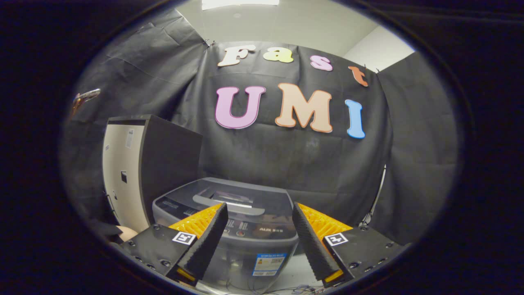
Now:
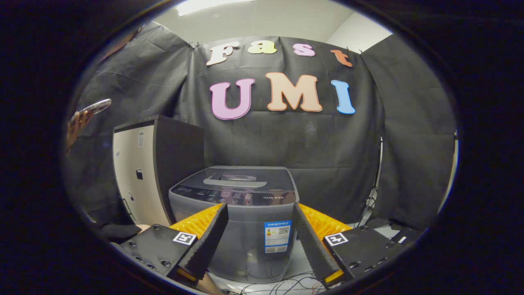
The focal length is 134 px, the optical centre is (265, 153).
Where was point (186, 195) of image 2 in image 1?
[171, 212]
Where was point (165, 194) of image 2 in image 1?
[148, 205]
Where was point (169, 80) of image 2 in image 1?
[176, 76]
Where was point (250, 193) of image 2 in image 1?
[245, 222]
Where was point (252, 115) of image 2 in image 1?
[257, 127]
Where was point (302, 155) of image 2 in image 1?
[303, 176]
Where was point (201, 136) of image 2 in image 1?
[198, 143]
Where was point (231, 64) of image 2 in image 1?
[243, 68]
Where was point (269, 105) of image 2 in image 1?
[277, 120]
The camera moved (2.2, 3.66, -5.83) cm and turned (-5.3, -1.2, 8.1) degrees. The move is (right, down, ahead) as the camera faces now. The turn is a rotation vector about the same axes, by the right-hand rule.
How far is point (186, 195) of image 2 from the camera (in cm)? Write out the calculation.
Match in image 1: (171, 212)
Lens distortion: too large to triangulate
Depth by eye ≈ 31.2 cm
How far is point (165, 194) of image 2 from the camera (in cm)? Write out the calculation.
Match in image 1: (148, 205)
Lens distortion: too large to triangulate
Depth by eye ≈ 31.0 cm
